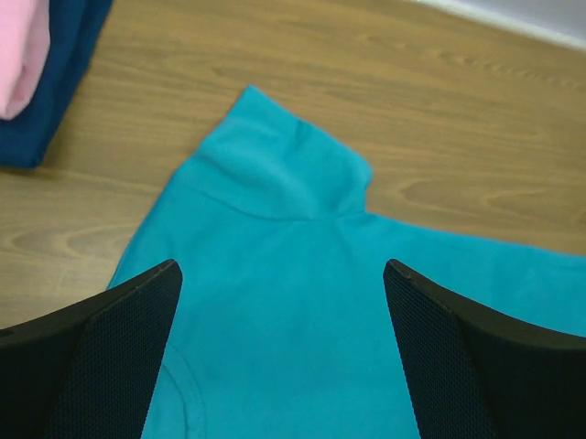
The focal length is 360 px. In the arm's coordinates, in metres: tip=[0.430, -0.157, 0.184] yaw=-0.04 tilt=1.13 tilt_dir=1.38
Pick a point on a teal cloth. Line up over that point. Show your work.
Teal cloth: at (281, 351)
Going straight down, the gripper lands at: (232, 289)
Error right in the image: about 0.043 m
Error up in the image: about -0.051 m
Image right, in the arm's axes = (cos(yaw), sin(yaw)) = (cos(-0.04), sin(-0.04)) = (0.999, -0.040)
Image up, in the arm's axes = (-sin(yaw), cos(yaw)) = (0.040, 0.999)
Move = error right * image right + error up * image up = 0.043 * (0.999, -0.040) + (-0.051) * (0.040, 0.999) = (0.041, -0.053) m
Goal = tip + move = (0.430, -0.157) + (0.041, -0.053) = (0.471, -0.210) m
Distance to move = sqrt(0.041^2 + (-0.053)^2) = 0.067 m
Lined up before the move (within 0.02 m)? 0.067 >= 0.02, so no
